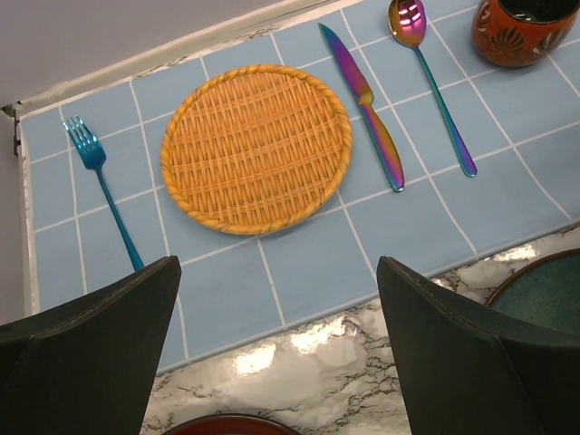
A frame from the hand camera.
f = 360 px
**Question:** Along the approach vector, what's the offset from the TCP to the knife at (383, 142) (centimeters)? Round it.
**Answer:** 19 cm

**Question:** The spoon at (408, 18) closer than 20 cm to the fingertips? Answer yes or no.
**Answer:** no

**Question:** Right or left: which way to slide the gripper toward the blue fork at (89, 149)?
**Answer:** left

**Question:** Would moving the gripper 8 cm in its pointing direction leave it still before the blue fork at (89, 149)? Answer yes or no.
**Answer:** yes

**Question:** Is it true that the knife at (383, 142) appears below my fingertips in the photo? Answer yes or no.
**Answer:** no

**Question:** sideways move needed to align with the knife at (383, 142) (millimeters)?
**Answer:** 92 mm right

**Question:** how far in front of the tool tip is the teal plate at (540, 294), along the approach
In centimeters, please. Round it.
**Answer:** 4 cm

